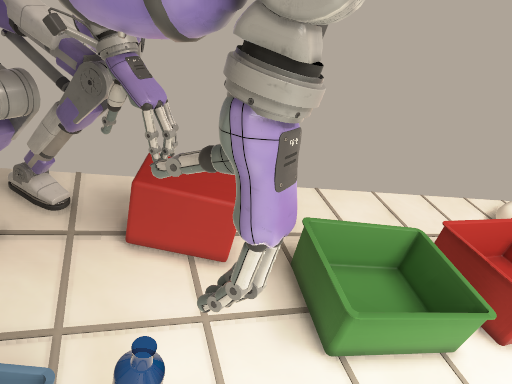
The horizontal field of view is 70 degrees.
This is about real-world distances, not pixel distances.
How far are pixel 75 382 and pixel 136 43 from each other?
60.2cm

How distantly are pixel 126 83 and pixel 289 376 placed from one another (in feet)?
2.16

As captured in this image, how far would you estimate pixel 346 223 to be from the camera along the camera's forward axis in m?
1.06

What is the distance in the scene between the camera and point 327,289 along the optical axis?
2.844 feet

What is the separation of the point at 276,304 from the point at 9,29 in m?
0.89

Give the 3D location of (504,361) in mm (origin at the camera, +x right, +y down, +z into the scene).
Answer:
(671, 457, 992)

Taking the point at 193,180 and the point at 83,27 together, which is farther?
the point at 193,180

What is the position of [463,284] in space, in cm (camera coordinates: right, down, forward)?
(54.7, 24.4, 96.9)

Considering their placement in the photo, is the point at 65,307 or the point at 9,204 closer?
the point at 65,307

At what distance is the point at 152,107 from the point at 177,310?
48.7 cm

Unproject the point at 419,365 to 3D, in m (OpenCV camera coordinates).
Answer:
(0.401, 0.426, 0.902)

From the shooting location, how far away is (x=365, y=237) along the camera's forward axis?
109.8 centimetres

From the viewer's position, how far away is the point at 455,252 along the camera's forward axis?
115.2 cm

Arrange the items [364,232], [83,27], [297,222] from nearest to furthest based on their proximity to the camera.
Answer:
[83,27] → [364,232] → [297,222]

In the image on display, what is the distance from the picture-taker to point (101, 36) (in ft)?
1.84

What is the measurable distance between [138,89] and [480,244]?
1.32 metres

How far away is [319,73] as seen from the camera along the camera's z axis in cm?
22.6

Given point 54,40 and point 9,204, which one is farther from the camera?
point 9,204

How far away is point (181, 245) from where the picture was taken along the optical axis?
3.213 feet

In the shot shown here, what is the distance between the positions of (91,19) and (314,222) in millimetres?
854

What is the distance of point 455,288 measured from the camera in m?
0.99

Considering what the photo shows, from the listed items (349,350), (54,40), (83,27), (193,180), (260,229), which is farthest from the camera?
(193,180)

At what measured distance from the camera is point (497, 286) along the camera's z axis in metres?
1.04
